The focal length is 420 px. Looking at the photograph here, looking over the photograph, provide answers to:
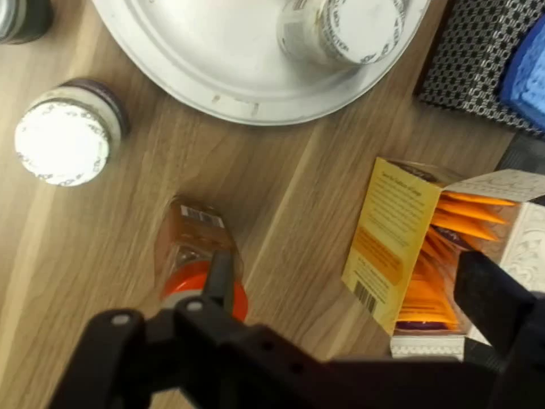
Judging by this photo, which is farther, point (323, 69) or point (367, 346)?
point (367, 346)

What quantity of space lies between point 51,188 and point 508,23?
0.301 metres

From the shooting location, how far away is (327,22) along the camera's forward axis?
7.82 inches

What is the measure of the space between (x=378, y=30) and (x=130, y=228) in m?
0.206

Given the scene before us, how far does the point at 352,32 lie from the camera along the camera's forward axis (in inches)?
7.96

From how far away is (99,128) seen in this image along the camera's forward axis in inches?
7.46

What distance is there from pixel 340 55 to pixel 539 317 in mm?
146

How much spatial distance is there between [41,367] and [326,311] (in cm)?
23.5

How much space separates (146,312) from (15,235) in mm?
108

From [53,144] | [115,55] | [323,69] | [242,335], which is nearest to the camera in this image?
[242,335]

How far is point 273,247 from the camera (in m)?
0.333

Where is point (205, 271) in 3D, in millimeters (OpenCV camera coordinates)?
(-34, 33, 208)

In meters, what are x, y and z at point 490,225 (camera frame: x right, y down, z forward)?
(0.151, 0.015, 0.291)

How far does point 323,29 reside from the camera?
203mm

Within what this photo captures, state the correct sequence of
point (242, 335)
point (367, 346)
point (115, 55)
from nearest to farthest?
point (242, 335), point (115, 55), point (367, 346)

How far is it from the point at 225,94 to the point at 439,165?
192mm

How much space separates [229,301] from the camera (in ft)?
0.434

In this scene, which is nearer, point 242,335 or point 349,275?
point 242,335

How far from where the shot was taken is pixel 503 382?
7.8cm

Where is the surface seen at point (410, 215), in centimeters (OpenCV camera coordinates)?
(9.2, 0.7, 28.0)

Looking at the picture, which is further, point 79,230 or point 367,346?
point 367,346

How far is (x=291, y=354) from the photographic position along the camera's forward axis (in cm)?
8.9

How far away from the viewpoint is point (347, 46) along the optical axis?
20.4 cm
